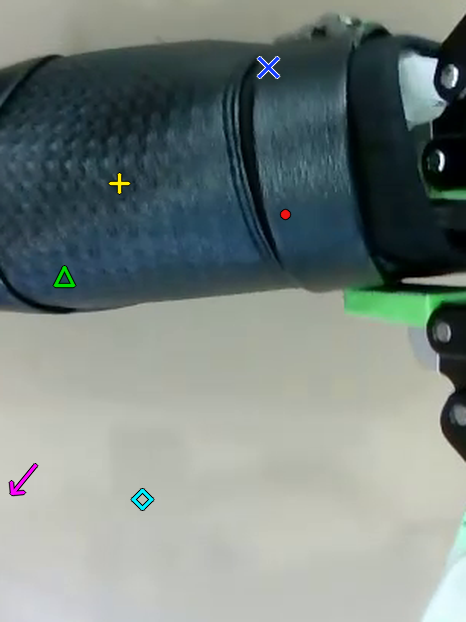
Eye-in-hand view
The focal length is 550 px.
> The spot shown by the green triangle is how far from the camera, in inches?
5 in
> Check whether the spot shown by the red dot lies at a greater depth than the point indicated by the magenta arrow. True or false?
false
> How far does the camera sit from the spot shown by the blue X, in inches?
4 in
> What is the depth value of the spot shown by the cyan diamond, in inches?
10 in
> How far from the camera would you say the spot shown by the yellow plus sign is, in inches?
5 in
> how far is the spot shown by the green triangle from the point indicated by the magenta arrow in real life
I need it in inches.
6 in
